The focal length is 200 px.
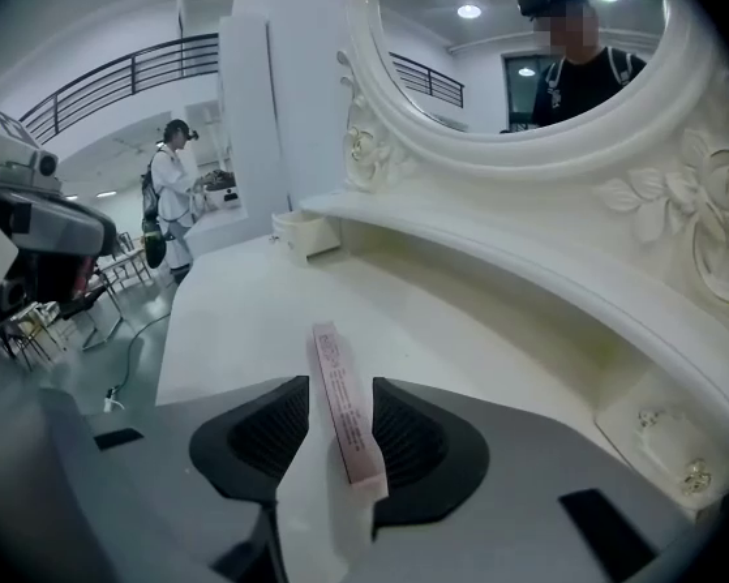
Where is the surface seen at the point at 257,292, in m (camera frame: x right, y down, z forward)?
(-0.158, 0.003, 0.267)

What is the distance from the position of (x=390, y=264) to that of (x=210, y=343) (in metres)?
0.28

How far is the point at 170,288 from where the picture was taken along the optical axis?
1.81 meters

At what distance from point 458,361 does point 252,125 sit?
1211 millimetres

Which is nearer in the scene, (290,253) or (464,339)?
(464,339)

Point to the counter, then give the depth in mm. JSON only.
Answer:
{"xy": [245, 322], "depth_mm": 212}

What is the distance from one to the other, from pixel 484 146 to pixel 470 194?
0.205 ft

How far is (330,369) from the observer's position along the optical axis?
0.473ft

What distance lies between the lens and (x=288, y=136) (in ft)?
2.31

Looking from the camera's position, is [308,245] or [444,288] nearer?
[444,288]

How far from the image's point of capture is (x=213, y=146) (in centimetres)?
219.4

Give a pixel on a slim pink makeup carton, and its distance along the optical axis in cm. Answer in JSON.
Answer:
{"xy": [344, 411], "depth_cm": 11.7}

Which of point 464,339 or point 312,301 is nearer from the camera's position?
point 464,339

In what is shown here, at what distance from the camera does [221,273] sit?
13.03 inches

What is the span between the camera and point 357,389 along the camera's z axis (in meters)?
0.13

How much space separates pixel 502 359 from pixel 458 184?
0.22 meters

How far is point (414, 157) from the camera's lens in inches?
10.64

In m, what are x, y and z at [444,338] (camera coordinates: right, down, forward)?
(0.078, 0.046, 0.187)

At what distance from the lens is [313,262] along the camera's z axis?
0.34m
